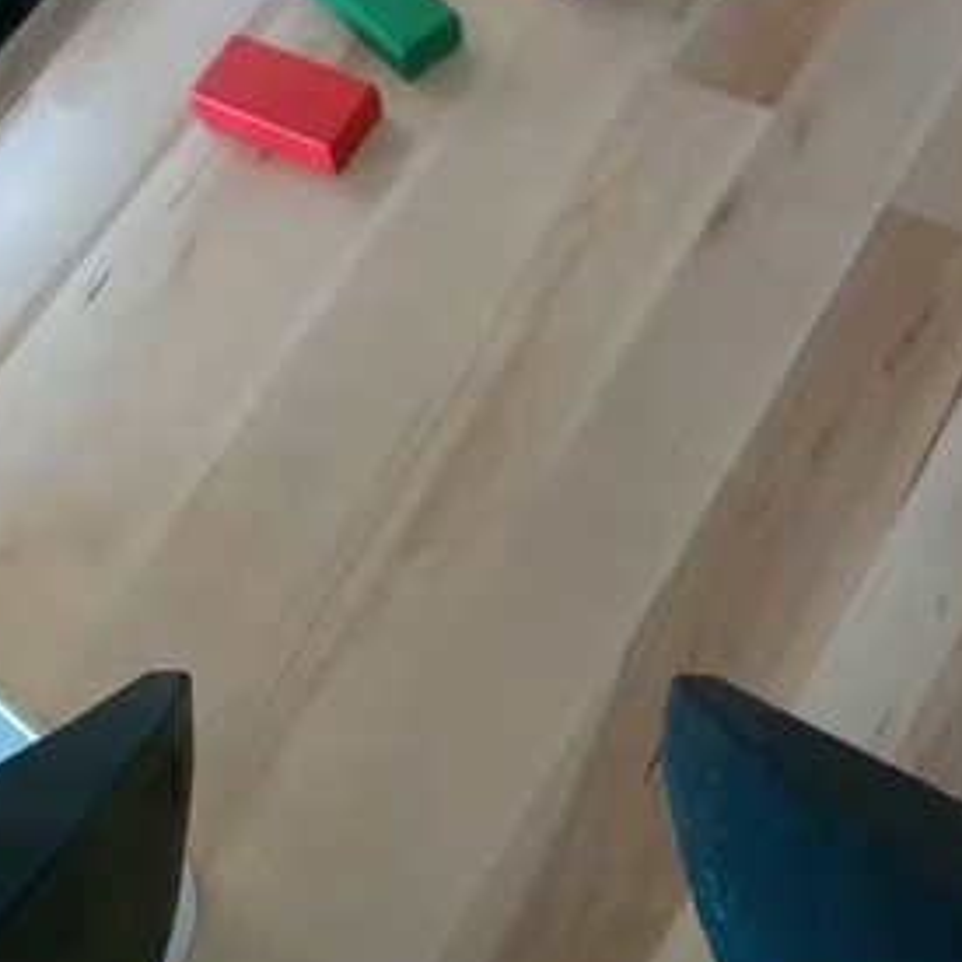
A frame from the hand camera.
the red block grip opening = 3.3 cm
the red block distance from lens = 38.3 cm
